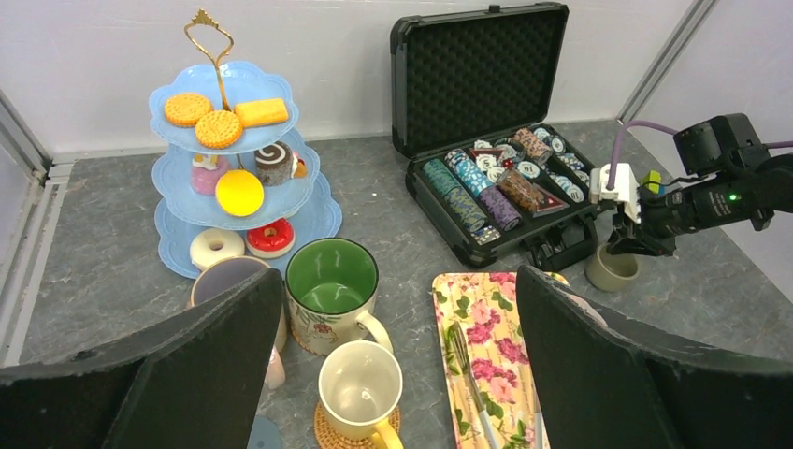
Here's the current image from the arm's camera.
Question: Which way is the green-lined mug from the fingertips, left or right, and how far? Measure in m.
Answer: About 0.088 m left, I think.

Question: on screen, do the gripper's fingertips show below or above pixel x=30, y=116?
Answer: In the picture, the gripper's fingertips are below pixel x=30, y=116.

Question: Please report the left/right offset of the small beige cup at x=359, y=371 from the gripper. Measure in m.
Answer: 0.045 m left or so.

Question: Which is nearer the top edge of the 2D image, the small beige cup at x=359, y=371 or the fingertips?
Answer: The fingertips are closer to the top edge than the small beige cup at x=359, y=371.

